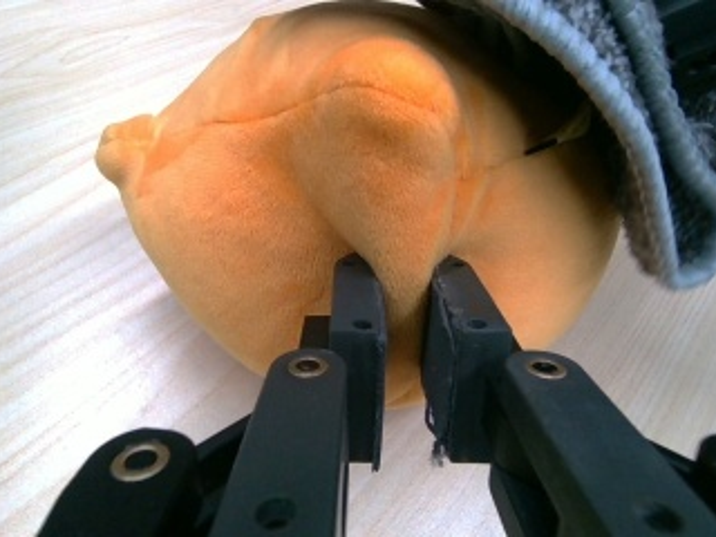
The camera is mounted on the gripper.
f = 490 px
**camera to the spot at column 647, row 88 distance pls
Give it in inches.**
~4.0 in

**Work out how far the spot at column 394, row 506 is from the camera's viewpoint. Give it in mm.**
~149 mm

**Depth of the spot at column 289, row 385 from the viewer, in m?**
~0.067 m

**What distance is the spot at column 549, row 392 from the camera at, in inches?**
~2.6 in

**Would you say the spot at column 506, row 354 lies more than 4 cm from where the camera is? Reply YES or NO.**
YES

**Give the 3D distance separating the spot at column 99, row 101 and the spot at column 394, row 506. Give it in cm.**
~21.1 cm

